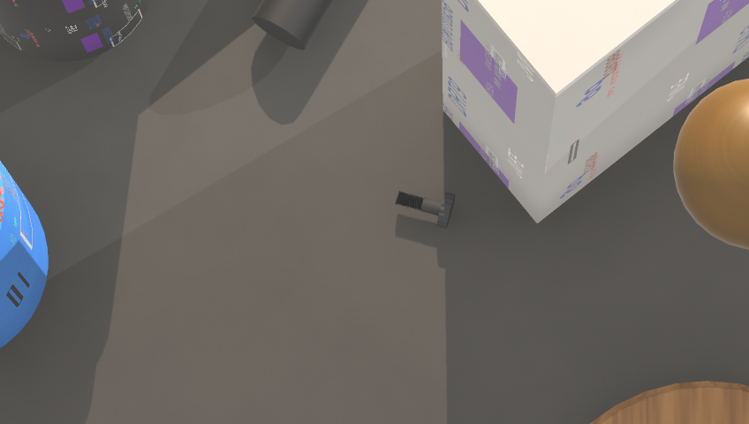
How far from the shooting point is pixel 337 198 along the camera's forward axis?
1.144m

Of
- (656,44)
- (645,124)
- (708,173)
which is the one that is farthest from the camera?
(645,124)

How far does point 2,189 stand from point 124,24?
13.6 cm

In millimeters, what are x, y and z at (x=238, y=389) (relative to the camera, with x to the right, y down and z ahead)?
(-54, 70, 1129)

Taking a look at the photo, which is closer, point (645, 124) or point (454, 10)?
point (454, 10)

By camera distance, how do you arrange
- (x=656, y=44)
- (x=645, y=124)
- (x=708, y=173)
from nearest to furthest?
1. (x=708, y=173)
2. (x=656, y=44)
3. (x=645, y=124)

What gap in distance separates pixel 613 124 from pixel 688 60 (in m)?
0.036

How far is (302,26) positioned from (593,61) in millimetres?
224

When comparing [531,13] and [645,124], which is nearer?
[531,13]

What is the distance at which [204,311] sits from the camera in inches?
44.73

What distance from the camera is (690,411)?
1.109 meters

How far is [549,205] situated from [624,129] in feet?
0.165

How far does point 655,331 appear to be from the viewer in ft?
3.706

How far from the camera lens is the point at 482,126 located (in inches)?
43.14

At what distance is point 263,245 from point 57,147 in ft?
0.306

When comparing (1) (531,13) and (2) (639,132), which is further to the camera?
(2) (639,132)

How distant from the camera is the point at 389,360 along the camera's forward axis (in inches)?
44.49

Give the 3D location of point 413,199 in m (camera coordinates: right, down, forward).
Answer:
(0.016, -0.005, 1.134)

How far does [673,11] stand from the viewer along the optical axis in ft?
3.120

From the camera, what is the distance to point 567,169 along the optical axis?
1076 millimetres

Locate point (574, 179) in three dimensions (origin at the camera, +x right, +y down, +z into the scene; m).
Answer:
(0.078, -0.013, 1.110)

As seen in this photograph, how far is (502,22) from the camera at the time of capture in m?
0.941

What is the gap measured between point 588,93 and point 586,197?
0.174 meters
